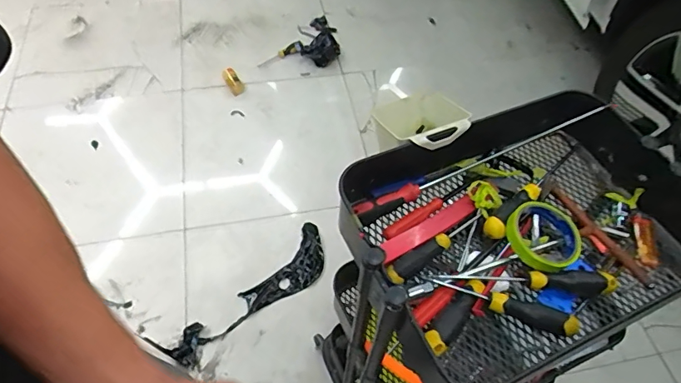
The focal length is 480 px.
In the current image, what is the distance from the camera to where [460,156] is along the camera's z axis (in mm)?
687

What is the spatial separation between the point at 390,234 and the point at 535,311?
193 mm

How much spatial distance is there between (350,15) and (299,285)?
132.2 cm

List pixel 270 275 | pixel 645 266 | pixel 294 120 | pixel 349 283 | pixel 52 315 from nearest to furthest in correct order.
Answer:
pixel 52 315
pixel 645 266
pixel 349 283
pixel 270 275
pixel 294 120

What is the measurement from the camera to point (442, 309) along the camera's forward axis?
1.840ft

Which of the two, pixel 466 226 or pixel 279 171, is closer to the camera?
pixel 466 226

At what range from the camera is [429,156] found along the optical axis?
25.66 inches

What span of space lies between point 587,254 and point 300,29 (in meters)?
1.665

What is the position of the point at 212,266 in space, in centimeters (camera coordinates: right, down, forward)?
(-35.8, 20.9, 134.6)

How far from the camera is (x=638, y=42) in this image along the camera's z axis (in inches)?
59.07

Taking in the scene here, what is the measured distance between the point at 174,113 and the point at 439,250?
1.429 metres

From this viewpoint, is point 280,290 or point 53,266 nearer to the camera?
point 53,266

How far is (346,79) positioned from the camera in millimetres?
1831

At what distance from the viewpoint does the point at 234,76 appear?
184.0 cm

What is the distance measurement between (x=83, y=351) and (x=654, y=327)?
4.602 ft

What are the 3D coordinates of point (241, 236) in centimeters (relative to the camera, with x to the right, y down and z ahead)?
(-28.5, 13.0, 137.8)

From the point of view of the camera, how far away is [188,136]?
1.684 metres

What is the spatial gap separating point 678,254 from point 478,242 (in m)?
0.261

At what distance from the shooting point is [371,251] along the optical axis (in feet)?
1.746

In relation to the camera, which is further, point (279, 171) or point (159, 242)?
point (279, 171)

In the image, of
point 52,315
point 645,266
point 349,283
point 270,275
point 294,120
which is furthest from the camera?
point 294,120

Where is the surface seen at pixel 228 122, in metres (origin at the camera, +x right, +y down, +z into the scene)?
(-0.400, -0.246, 1.719)

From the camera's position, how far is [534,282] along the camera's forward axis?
571 mm
